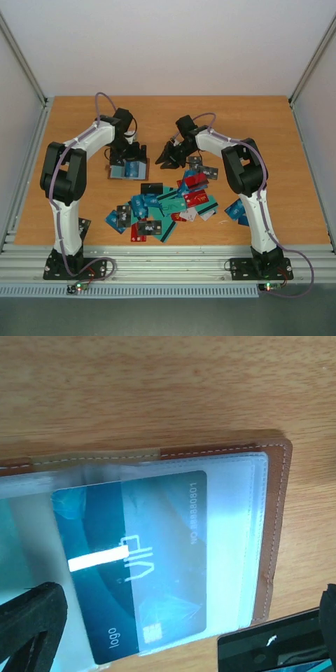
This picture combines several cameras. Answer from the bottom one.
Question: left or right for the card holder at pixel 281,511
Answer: right

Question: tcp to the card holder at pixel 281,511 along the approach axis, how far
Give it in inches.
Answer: 2 in

